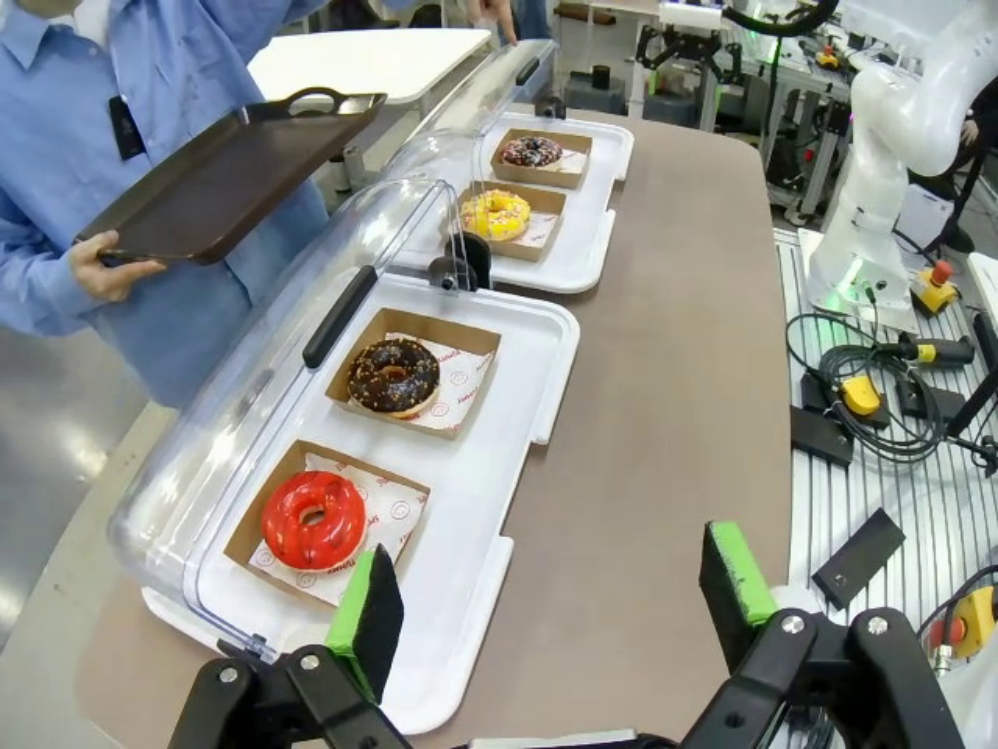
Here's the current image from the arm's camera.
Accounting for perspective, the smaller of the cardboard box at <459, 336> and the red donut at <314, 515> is the red donut.
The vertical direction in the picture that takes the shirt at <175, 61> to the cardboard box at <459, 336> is down.
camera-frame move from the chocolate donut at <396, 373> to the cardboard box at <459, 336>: 58 mm right, 40 mm up and 47 mm forward
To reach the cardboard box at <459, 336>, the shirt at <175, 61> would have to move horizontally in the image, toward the right.
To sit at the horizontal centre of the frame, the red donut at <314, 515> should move right.
